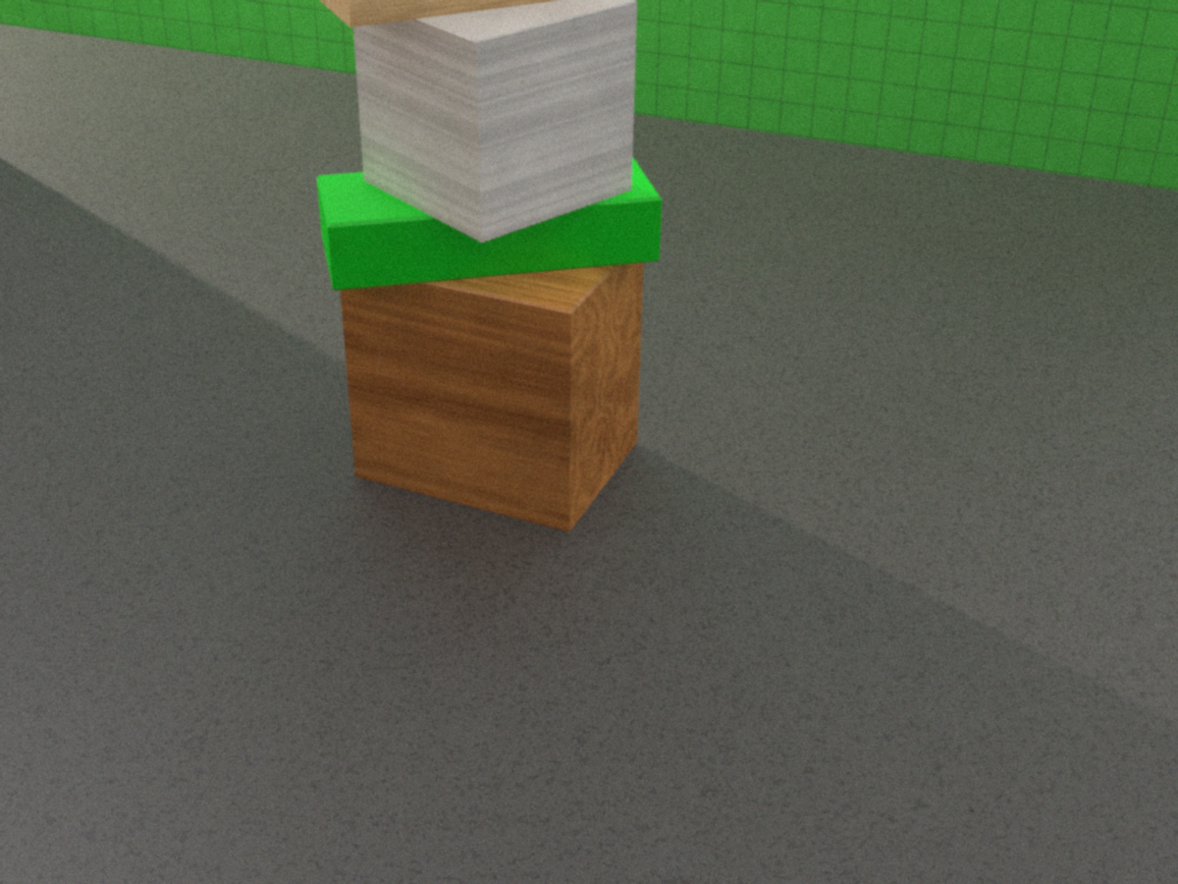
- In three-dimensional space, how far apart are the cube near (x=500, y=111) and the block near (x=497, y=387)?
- 9.6 centimetres
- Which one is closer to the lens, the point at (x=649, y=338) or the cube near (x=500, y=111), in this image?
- the cube near (x=500, y=111)
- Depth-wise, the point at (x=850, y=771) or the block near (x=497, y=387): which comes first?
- the point at (x=850, y=771)
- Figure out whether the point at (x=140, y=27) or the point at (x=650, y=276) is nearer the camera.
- the point at (x=650, y=276)
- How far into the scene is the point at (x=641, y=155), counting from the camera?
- 80.9 centimetres
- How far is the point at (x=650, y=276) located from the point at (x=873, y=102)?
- 45.1 centimetres
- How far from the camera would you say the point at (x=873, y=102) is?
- 107.4 centimetres
